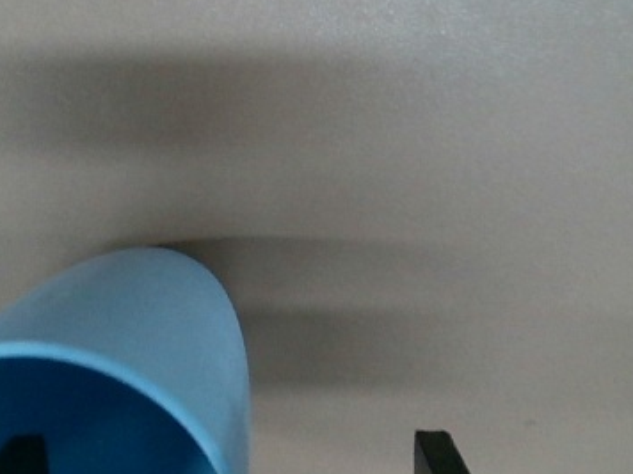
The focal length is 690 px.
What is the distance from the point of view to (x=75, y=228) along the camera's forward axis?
0.743 ft

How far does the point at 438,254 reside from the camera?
0.231m

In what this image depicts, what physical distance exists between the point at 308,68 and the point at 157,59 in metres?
0.048

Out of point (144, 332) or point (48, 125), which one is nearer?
point (144, 332)

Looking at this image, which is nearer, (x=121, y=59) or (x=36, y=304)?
(x=36, y=304)

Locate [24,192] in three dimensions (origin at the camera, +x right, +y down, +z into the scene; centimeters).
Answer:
(-9.7, -1.5, 22.3)

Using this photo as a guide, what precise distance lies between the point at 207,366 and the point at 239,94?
9.8 centimetres

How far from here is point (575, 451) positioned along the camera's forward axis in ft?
0.824

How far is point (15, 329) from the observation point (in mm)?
131

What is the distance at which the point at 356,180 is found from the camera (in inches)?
8.82

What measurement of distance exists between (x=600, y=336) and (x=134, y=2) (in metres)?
0.189

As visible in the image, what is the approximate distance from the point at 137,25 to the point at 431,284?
0.418 ft

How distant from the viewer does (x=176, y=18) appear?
0.687ft

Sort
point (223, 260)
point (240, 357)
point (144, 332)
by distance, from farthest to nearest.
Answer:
point (223, 260), point (240, 357), point (144, 332)

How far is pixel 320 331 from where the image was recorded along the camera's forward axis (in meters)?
0.238

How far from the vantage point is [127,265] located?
19.8cm

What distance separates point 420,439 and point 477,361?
0.320ft

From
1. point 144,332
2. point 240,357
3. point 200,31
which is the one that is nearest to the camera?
point 144,332

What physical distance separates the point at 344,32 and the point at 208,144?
0.182 ft

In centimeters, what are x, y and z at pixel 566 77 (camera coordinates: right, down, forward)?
(7.8, -5.0, 21.7)

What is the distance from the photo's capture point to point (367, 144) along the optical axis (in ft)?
0.725

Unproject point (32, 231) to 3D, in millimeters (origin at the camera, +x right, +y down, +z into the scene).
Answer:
(-96, -2, 226)
